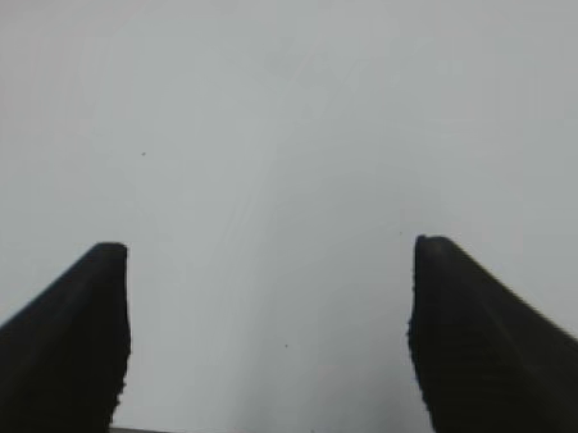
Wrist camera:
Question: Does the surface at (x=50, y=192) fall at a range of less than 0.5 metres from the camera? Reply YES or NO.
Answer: YES

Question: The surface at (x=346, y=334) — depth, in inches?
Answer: ~13.6 inches

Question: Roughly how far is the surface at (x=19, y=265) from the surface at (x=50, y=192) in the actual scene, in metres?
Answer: ~0.049 metres

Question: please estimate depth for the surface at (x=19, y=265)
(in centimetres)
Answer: ~36.0 centimetres

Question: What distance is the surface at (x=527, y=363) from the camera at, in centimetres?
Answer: ~8.0 centimetres

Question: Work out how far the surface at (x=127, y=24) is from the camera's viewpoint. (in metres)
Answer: ~0.461 metres

